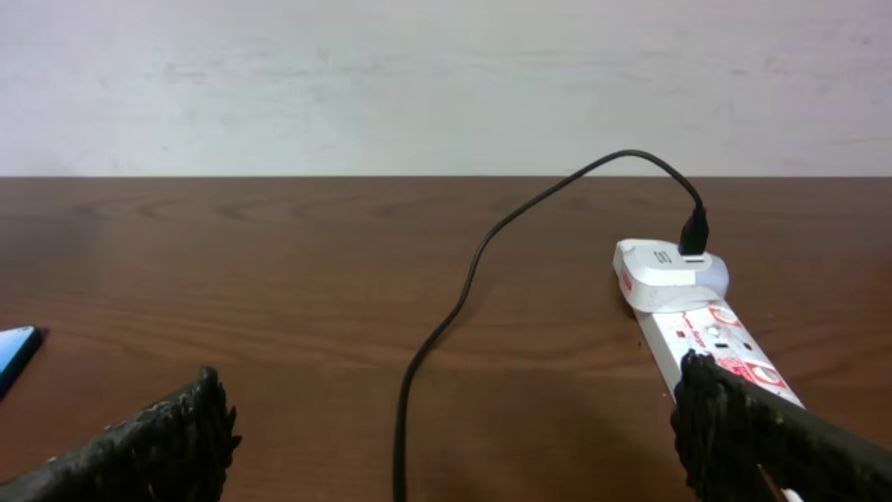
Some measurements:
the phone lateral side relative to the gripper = Left.
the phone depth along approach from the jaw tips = 21.8 cm.
